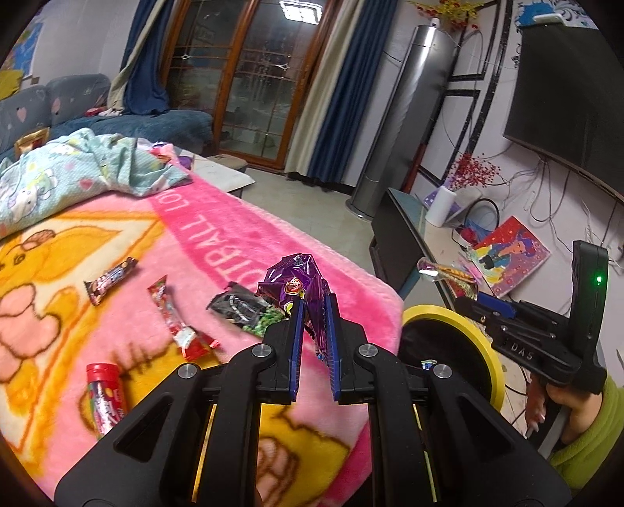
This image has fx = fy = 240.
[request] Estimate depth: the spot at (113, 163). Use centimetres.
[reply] It's 31.9 centimetres away.
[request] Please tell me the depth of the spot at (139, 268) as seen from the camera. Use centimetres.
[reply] Somewhere near 24.3 centimetres.
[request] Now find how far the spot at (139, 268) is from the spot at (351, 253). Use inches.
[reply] roughly 53.1 inches
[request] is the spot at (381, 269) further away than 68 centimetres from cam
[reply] yes
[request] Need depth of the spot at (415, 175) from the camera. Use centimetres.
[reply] Around 186.6 centimetres.
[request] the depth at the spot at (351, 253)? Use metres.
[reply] That's 1.509 metres.
